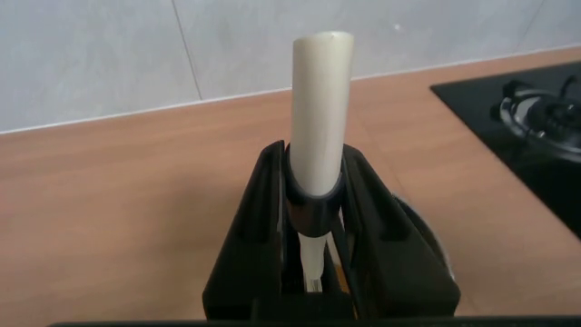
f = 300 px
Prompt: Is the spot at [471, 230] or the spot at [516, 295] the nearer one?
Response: The spot at [516, 295]

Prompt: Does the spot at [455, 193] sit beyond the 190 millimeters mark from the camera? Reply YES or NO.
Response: YES

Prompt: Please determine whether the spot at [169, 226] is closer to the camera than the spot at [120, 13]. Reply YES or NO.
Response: YES

